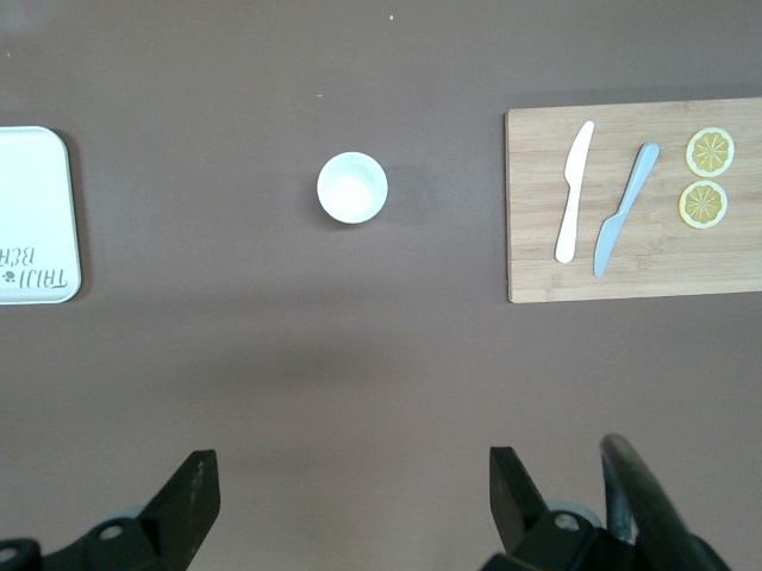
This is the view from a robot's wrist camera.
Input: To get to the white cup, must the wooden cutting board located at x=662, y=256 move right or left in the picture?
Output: left
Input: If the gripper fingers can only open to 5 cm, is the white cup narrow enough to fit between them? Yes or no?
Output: no
